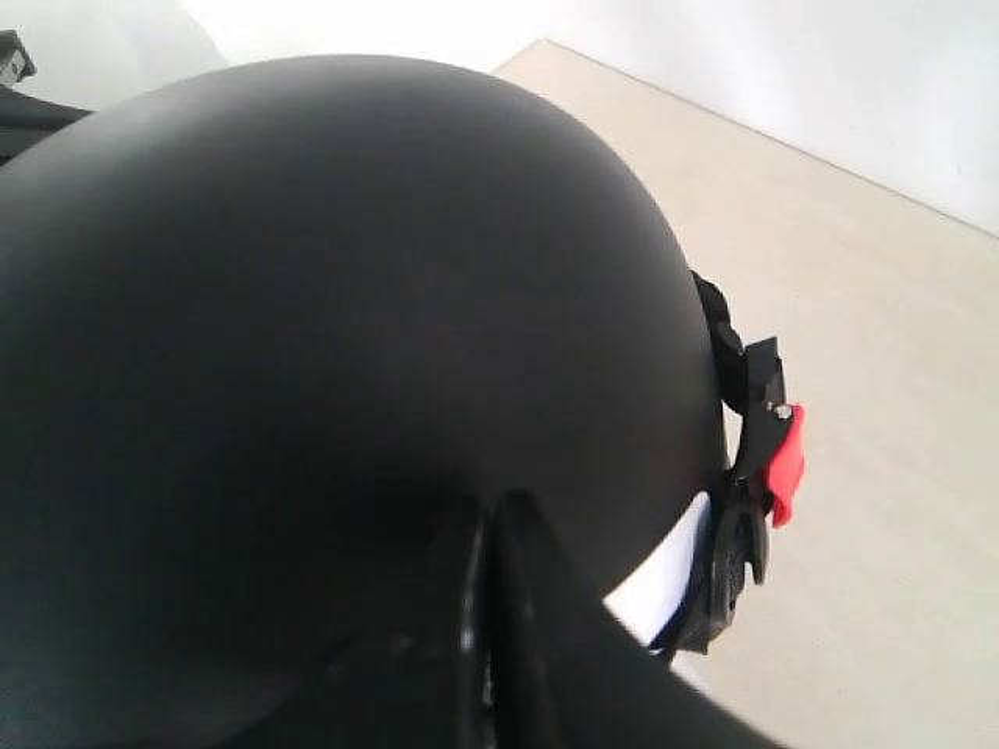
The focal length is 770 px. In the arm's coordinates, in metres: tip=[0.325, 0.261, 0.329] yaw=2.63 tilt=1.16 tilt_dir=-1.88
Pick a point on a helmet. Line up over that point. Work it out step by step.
Helmet: pixel (312, 312)
Going straight down, the gripper lands: below the image
Gap right in the image ~ -0.016 m
Gap up in the image ~ 0.026 m
Image right, in the arm's axes = (cos(yaw), sin(yaw)) = (cos(2.63), sin(2.63)) = (-0.872, 0.490)
Image up, in the arm's axes = (-sin(yaw), cos(yaw)) = (-0.490, -0.872)
Move = gap right * image right + gap up * image up = -0.016 * (-0.872, 0.490) + 0.026 * (-0.490, -0.872) = (0.001, -0.031) m
New position = tip + move = (0.325, 0.261) + (0.001, -0.031) = (0.326, 0.230) m
Length of the move = sqrt(0.001**2 + (-0.031)**2) = 0.031 m
Lined up to begin with (within 0.02 m)? 0.031 >= 0.02, so no
